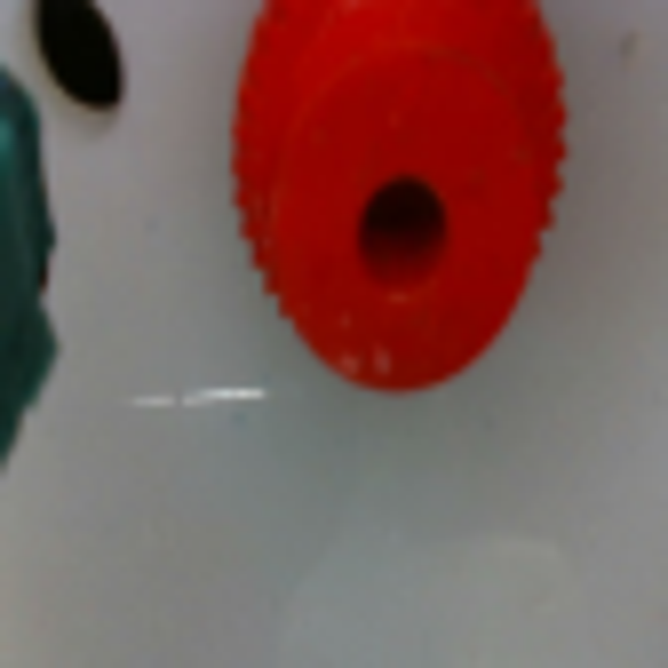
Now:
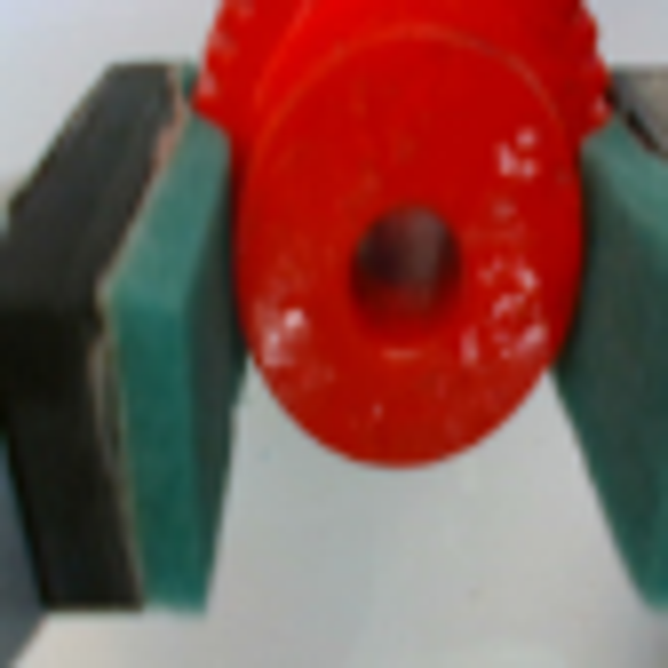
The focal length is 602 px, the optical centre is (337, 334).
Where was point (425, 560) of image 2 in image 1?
[271, 605]
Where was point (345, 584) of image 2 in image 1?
[195, 612]
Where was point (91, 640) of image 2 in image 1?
out of view
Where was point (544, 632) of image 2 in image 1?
out of view
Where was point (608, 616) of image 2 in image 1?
out of view
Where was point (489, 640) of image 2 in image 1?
out of view
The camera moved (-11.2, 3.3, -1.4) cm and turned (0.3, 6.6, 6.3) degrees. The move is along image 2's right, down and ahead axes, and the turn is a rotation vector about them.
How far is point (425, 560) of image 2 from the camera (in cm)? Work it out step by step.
Same point in image 1: (271, 605)
Lens distortion: too large to triangulate
Depth by eye ≈ 34.4 cm
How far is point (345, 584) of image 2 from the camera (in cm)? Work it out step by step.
Same point in image 1: (195, 612)
Lens distortion: too large to triangulate
Depth by eye ≈ 34.7 cm
